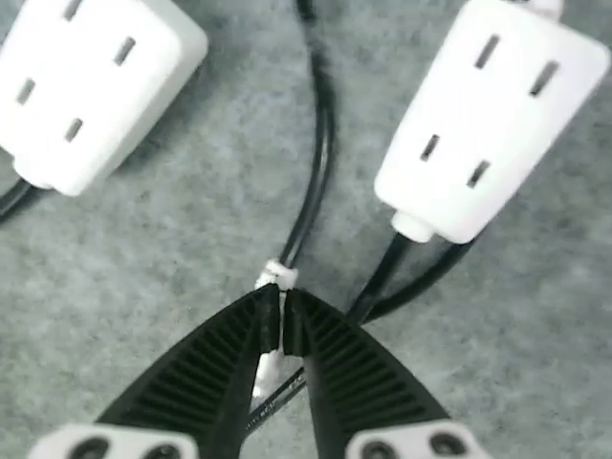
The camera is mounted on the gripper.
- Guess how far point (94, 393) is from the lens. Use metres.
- 0.156 metres
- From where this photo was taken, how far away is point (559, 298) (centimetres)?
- 14.9 centimetres
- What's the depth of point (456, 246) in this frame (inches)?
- 5.4 inches
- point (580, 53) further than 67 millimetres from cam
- Yes
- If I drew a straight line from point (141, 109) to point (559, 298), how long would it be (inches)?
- 5.7 inches
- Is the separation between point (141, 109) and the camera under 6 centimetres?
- No
